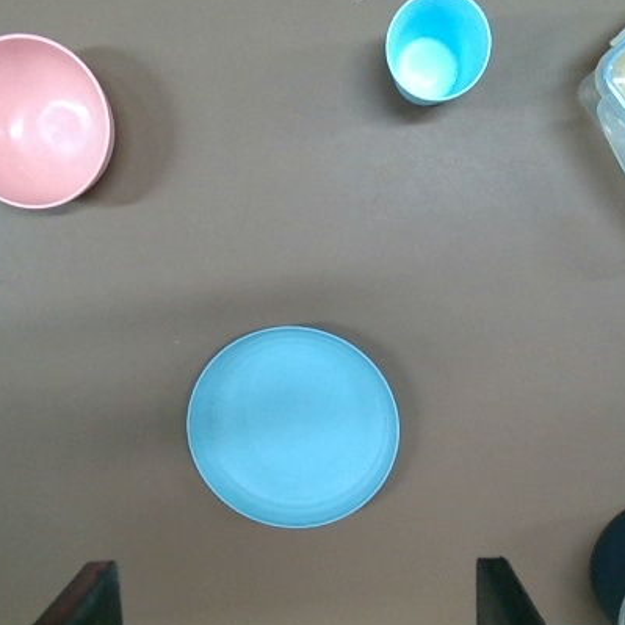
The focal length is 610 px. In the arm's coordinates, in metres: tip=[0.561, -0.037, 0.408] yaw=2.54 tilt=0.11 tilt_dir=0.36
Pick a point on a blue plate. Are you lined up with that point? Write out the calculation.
Blue plate: at (293, 419)
Spot straight below the gripper: (352, 319)
Offset right in the image ~ -0.058 m
Offset up in the image ~ -0.098 m
Image right, in the arm's axes = (cos(yaw), sin(yaw)) = (cos(2.54), sin(2.54)) = (-0.824, 0.566)
Image up, in the arm's axes = (-sin(yaw), cos(yaw)) = (-0.566, -0.824)
Move = offset right * image right + offset up * image up = -0.058 * (-0.824, 0.566) + (-0.098) * (-0.566, -0.824) = (0.103, 0.048) m
Target = tip + move = (0.561, -0.037) + (0.103, 0.048) = (0.664, 0.011) m
Distance to move = sqrt(0.103**2 + 0.048**2) = 0.114 m
Lined up (within 0.02 m)? 0.114 >= 0.02, so no
